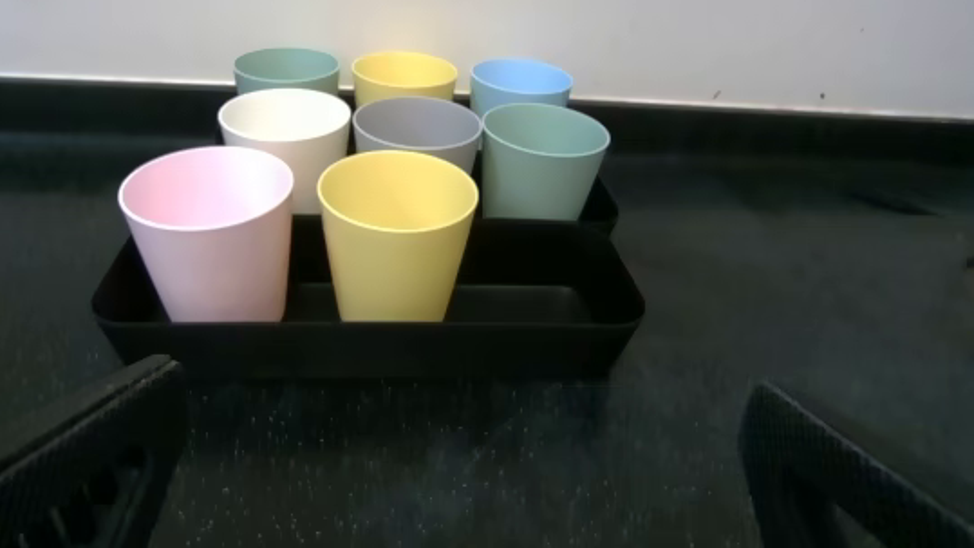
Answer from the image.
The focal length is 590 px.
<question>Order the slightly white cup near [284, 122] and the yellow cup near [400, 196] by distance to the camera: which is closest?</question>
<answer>The yellow cup</answer>
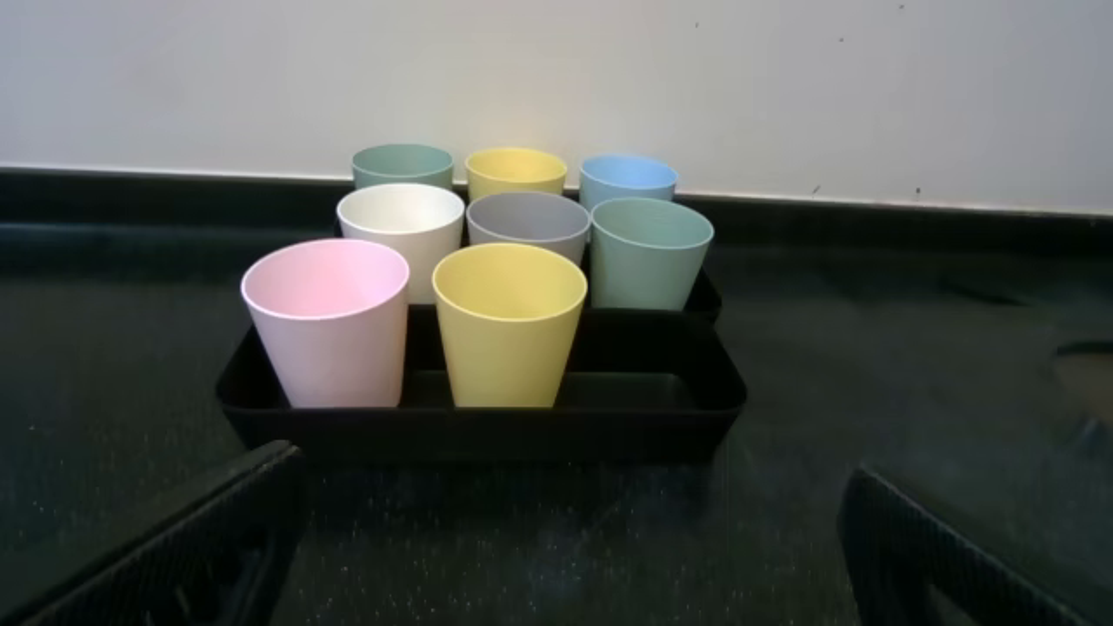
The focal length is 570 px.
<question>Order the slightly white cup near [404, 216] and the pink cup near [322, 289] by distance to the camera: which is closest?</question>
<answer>The pink cup</answer>
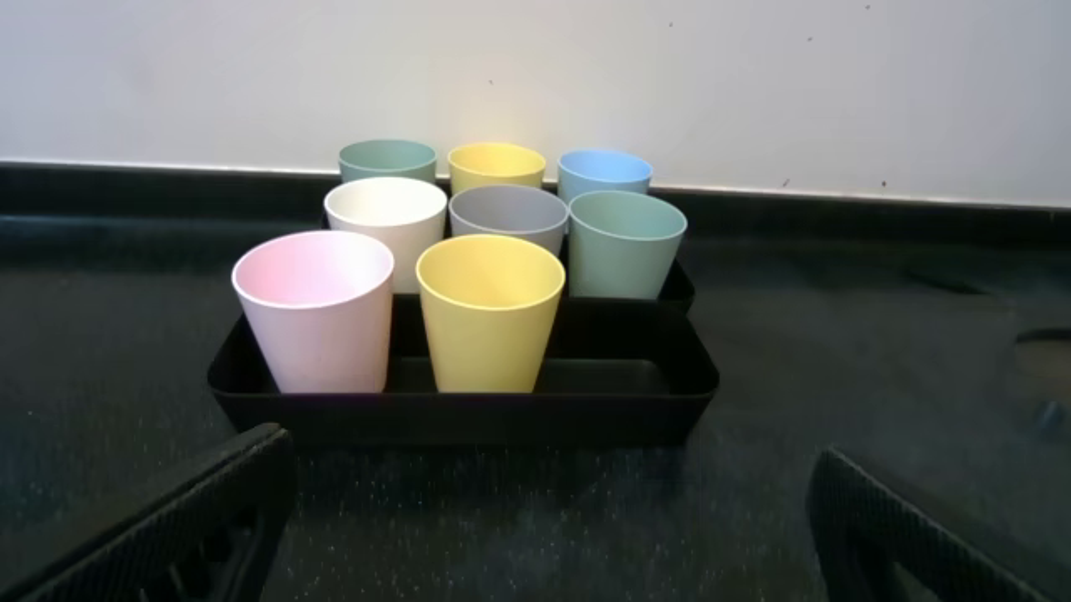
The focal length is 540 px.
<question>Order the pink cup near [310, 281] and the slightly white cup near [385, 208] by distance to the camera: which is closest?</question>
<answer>The pink cup</answer>
